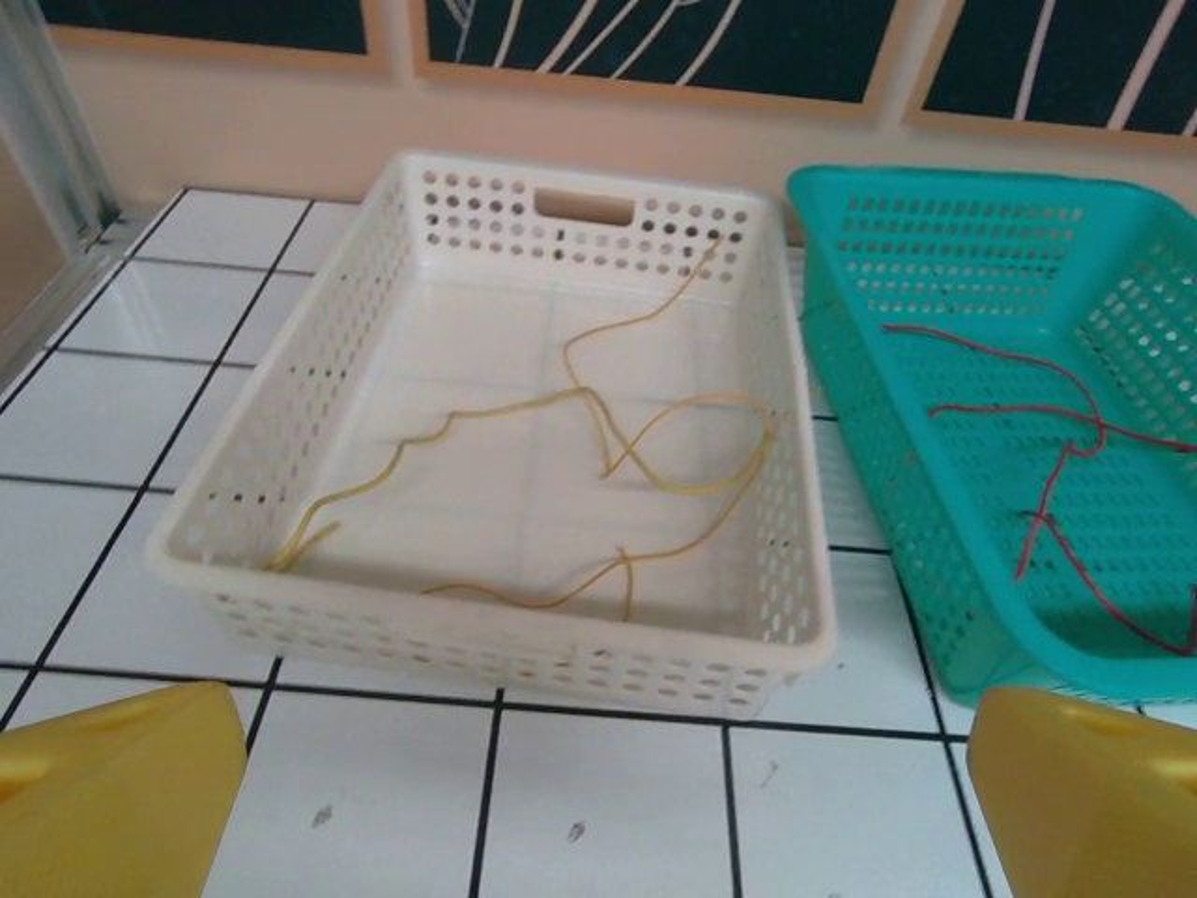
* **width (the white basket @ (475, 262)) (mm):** 250
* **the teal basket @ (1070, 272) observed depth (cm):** 51.2
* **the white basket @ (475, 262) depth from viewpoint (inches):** 20.8
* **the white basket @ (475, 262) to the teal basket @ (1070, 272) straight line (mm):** 418
